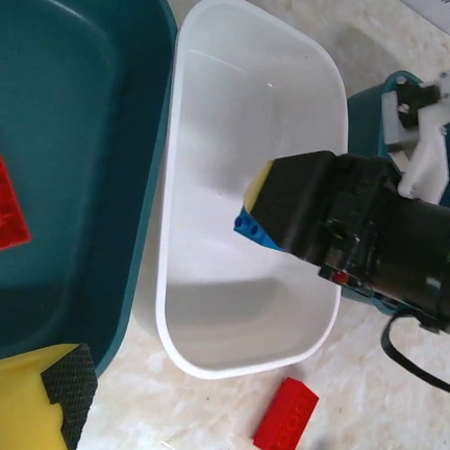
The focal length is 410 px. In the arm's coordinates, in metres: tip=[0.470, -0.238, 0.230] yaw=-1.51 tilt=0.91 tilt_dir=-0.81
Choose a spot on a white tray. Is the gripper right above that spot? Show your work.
White tray: at (174, 308)
Spot straight below the gripper: (35, 293)
Error right in the image ≈ 0.092 m
Error up in the image ≈ -0.017 m
Image right, in the arm's axes = (cos(yaw), sin(yaw)) = (cos(-1.51), sin(-1.51)) = (0.061, -0.998)
Image up, in the arm's axes = (-sin(yaw), cos(yaw)) = (0.998, 0.061)
Move = error right × image right + error up × image up = 0.092 × (0.061, -0.998) + (-0.017) × (0.998, 0.061) = (-0.011, -0.093) m
Goal = tip + move = (0.470, -0.238) + (-0.011, -0.093) = (0.459, -0.331) m
Distance to move = √((-0.011)² + (-0.093)²) = 0.094 m
Lined up (within 0.02 m)? 0.094 ≥ 0.02, so no
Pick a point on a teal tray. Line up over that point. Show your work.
Teal tray: at (54, 69)
Spot straight below the gripper: (35, 293)
Error right in the image ≈ 0.002 m
Error up in the image ≈ 0.137 m
Image right, in the arm's axes = (cos(yaw), sin(yaw)) = (cos(-1.51), sin(-1.51)) = (0.061, -0.998)
Image up, in the arm's axes = (-sin(yaw), cos(yaw)) = (0.998, 0.061)
Move = error right × image right + error up × image up = 0.002 × (0.061, -0.998) + 0.137 × (0.998, 0.061) = (0.137, 0.006) m
Goal = tip + move = (0.470, -0.238) + (0.137, 0.006) = (0.607, -0.232) m
Distance to move = √(0.137² + 0.006²) = 0.137 m
Already lined up (within 0.02 m)? 0.137 ≥ 0.02, so no
